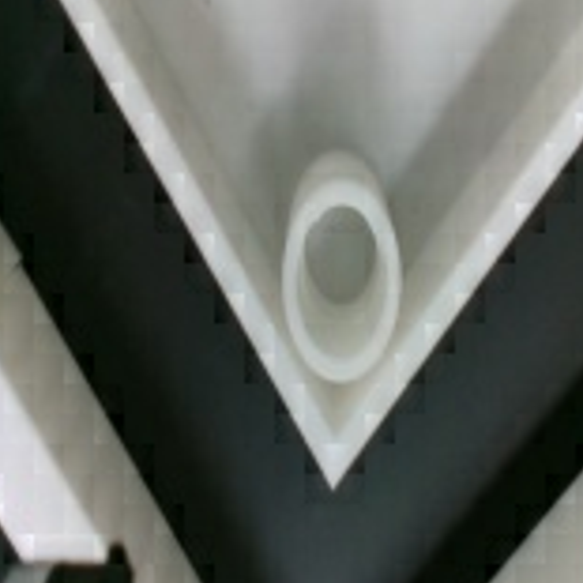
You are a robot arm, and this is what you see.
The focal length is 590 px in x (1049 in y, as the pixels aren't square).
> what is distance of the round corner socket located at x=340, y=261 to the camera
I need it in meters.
~0.18 meters
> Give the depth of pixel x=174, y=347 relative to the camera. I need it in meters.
~0.19 meters
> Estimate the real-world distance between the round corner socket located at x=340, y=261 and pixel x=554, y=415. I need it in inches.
~3 inches
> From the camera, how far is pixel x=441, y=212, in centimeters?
~17 centimeters
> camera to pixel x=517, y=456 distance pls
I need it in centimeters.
~19 centimeters
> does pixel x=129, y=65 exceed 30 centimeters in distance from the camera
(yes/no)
no
